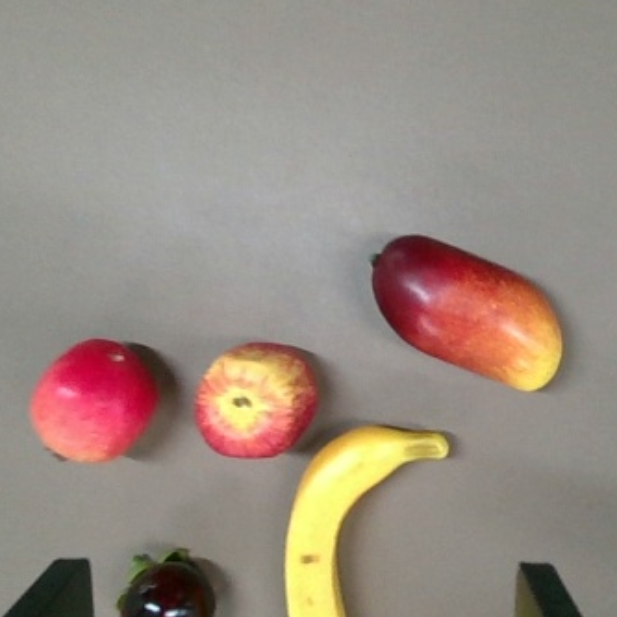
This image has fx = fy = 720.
Question: A person stands across from the camera looking straight at it. To that person, is the apple near (258,393) on the right or left side of the banana near (365,454)?
Answer: right

Question: To blur out the plain pinkish-red round fruit near (93,402) for privacy, which half of the image can stay sharp, left or right?
Answer: right

Question: When passing the apple near (258,393) over to the banana near (365,454), does the object travel rightward in the photo?
Answer: yes

